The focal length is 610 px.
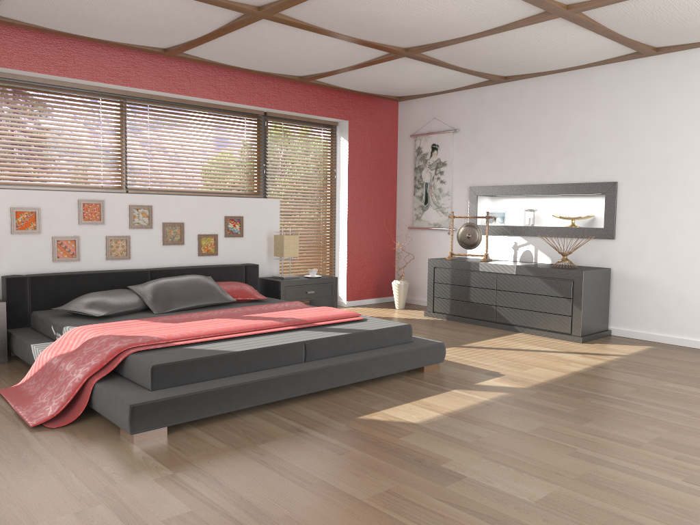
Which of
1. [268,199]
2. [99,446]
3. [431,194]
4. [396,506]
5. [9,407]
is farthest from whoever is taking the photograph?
[431,194]

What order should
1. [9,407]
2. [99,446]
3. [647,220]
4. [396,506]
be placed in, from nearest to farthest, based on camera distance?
[396,506] < [99,446] < [9,407] < [647,220]

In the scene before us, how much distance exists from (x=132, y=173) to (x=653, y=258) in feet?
15.1

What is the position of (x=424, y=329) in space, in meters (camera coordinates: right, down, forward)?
(0.68, 0.62, 5.59)

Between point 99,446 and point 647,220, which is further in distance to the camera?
point 647,220

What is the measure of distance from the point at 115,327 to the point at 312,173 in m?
3.45

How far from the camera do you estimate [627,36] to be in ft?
14.5

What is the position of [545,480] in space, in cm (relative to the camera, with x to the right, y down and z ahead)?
(77, 86, 240)

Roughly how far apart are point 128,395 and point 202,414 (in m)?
0.35

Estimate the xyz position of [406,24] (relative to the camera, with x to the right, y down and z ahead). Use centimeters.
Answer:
(38, -159, 405)

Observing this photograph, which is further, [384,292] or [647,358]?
[384,292]

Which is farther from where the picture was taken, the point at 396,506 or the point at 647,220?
the point at 647,220

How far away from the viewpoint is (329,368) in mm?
3449

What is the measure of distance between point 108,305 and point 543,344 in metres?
3.38

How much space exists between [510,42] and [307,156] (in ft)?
9.02

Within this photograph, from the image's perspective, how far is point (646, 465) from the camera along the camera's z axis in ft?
8.40

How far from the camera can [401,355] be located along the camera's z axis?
3845mm

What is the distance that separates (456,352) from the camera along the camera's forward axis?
4.67 meters

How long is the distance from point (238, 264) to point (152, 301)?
1332mm

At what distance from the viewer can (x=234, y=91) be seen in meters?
5.80

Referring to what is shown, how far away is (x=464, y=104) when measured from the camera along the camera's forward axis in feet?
21.6

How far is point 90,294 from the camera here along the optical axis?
4322 mm

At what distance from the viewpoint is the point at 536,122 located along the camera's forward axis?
5930 mm
